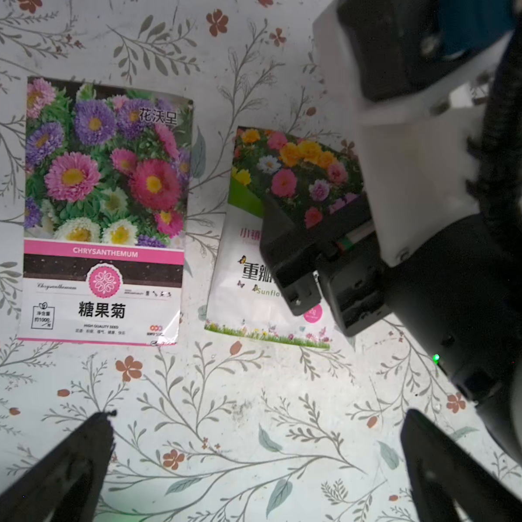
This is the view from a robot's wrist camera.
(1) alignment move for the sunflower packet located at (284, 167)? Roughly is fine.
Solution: Right: 3 cm, then up: 5 cm.
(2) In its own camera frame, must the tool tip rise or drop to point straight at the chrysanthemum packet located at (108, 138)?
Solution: Up.
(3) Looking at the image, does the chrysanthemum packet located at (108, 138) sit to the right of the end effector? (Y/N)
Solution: N.
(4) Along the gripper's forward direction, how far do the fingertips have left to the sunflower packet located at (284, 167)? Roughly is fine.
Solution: 16 cm.
